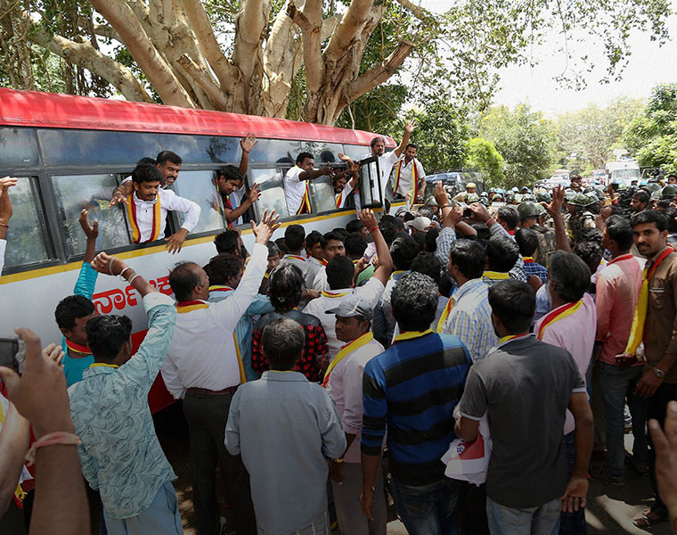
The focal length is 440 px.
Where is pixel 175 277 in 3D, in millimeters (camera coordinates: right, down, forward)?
(-1036, 65, 2828)

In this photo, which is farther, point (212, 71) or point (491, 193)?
point (491, 193)

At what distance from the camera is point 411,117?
20.1 metres

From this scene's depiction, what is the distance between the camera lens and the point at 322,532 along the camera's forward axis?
231 centimetres

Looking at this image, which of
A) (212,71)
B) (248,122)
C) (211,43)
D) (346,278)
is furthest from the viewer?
(212,71)

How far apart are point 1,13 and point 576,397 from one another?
774 centimetres

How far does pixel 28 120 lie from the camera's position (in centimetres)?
366

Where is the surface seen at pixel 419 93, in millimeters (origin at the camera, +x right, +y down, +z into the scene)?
(2139, -4621, 11773)

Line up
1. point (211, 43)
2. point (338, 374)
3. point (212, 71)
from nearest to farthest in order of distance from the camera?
point (338, 374), point (211, 43), point (212, 71)

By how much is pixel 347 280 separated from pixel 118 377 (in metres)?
1.51

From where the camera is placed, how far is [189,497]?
3857 mm

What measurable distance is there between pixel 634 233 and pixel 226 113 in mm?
4849

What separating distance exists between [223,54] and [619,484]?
8.52 m

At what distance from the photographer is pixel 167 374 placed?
3020 millimetres

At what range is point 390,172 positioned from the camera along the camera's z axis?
861cm

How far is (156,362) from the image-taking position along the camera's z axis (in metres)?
2.23

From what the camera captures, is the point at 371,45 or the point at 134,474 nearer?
the point at 134,474

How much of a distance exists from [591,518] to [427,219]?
3.78 m

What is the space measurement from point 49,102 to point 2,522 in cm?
347

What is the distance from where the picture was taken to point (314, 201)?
730 cm

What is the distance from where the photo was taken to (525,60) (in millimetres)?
9758

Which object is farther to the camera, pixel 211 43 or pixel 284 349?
pixel 211 43

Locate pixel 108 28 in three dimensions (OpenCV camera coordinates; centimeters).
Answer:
(-534, -555, 1030)
